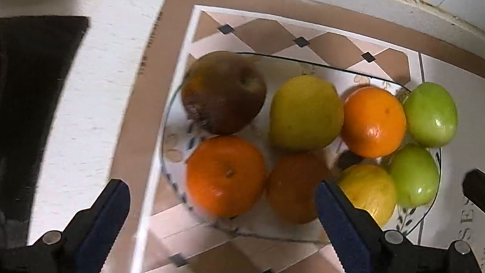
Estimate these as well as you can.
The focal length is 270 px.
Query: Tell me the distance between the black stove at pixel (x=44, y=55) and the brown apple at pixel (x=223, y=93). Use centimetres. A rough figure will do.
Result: Approximately 25 centimetres.
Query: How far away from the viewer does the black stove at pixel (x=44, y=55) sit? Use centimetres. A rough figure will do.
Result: Maybe 28 centimetres.
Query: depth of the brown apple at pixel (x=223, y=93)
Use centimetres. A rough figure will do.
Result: The camera is 19 centimetres from the brown apple at pixel (x=223, y=93).
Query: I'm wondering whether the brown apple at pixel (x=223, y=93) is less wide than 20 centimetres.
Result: yes
